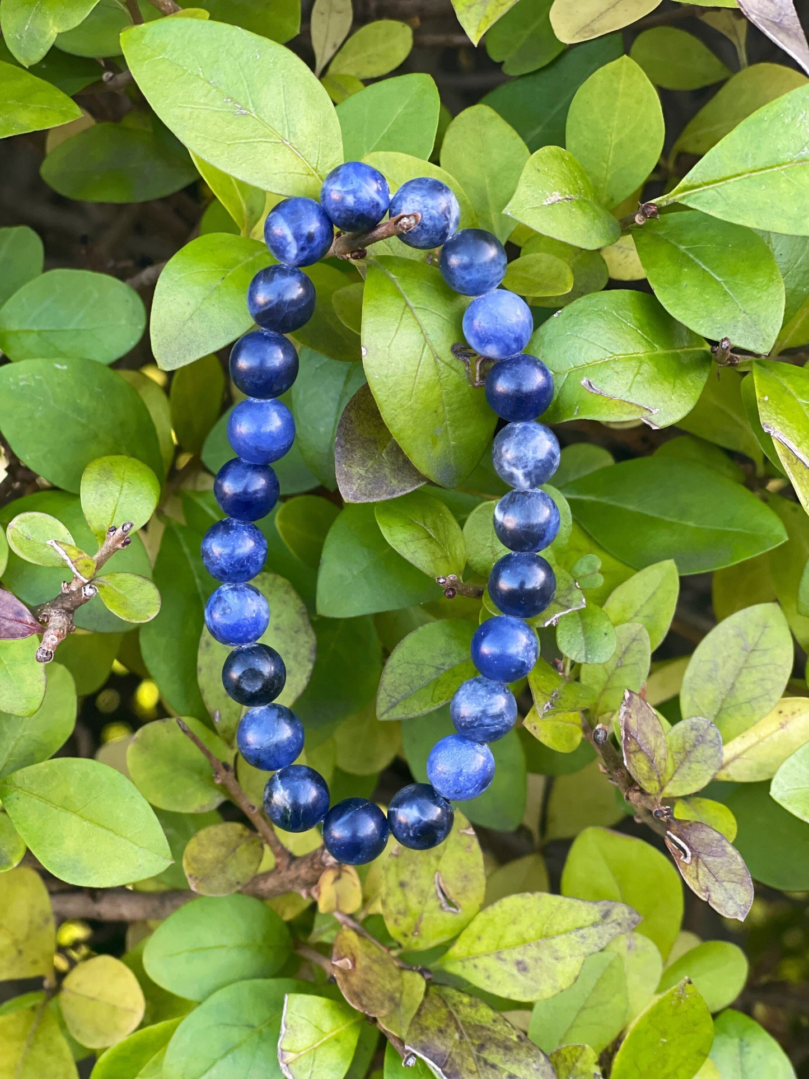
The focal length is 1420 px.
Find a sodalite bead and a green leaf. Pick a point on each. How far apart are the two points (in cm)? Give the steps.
Sodalite bead: at (459, 767), depth ≈ 16.8 cm
Green leaf: at (672, 516), depth ≈ 18.2 cm
Difference in the image plane ≈ 4.1 cm
Depth difference = 18.2 - 16.8 = 1.4 cm
Total distance = √(difference in the image plane² + depth difference²) = √(4.1² + 1.4²) = 4.3 cm
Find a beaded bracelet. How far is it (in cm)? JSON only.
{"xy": [261, 491], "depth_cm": 17.2}
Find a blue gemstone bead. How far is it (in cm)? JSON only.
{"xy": [263, 364], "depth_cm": 16.3}
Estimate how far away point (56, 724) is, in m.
0.18
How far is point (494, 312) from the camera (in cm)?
15.3
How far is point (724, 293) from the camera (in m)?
0.16
